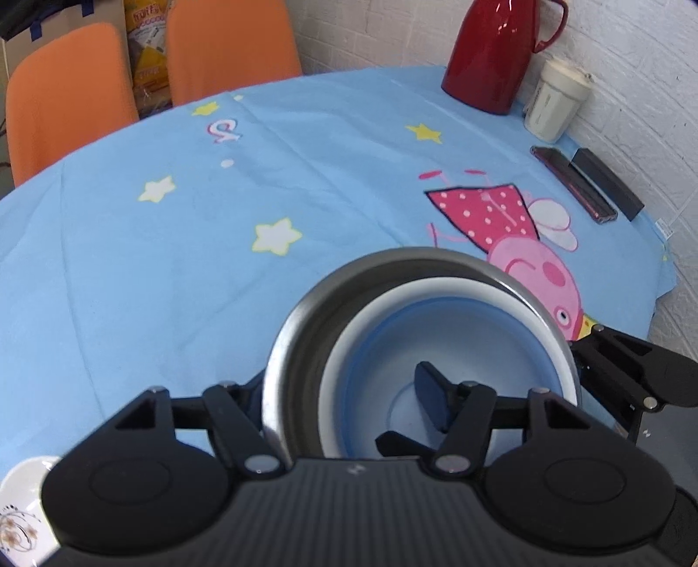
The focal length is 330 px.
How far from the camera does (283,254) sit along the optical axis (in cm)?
23.2

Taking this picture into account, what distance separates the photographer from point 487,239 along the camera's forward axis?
0.278 metres

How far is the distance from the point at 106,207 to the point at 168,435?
274 millimetres

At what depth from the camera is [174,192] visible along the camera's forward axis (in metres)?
0.251

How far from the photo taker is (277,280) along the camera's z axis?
218 mm

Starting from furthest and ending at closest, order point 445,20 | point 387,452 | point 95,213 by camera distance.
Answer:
point 445,20
point 95,213
point 387,452

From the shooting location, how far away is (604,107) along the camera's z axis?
374mm

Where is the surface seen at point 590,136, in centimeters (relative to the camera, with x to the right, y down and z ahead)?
(41.7, -27.8, 42.8)

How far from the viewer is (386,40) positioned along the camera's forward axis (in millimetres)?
660

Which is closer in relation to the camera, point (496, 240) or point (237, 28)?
point (496, 240)

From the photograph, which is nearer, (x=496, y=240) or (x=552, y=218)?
(x=496, y=240)

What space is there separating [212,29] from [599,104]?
889mm

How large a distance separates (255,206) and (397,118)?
24.4 centimetres

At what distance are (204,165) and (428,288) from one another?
258mm

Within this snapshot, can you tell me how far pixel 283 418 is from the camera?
0.344 ft

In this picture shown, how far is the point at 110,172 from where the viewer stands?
10.03 inches

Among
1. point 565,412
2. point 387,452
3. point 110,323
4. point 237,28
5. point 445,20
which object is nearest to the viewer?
point 565,412

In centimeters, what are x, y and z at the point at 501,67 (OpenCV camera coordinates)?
(23.5, -36.8, 40.6)

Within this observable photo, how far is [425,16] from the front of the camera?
537mm

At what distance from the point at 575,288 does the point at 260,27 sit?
0.941 meters

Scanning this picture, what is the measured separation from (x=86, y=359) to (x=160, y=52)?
1115mm

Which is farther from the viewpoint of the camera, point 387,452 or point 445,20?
point 445,20

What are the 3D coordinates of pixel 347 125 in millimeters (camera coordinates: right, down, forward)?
(-15, -195, 351)
